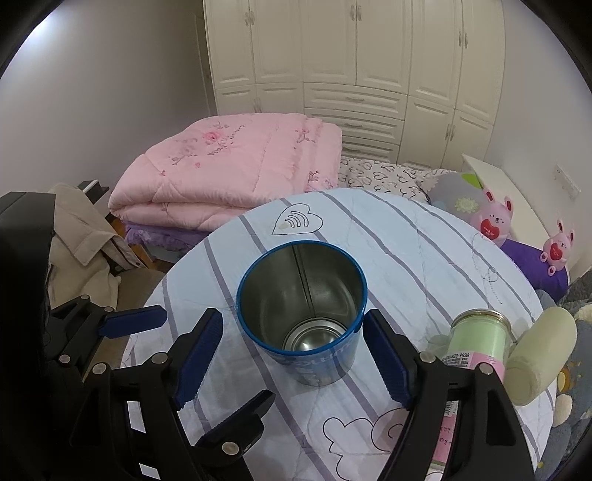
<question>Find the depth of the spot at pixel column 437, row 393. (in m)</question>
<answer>I'd estimate 0.051 m.</answer>
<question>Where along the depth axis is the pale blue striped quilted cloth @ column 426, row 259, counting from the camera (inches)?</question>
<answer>9.8 in from the camera.</answer>
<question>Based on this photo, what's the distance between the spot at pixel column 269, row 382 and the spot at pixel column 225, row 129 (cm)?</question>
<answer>roughly 119.3 cm</answer>
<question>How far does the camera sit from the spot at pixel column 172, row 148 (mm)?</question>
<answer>That's 838 mm.</answer>
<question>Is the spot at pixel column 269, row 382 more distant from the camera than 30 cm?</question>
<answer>no</answer>
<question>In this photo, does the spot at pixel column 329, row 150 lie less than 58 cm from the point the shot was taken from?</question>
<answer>no</answer>
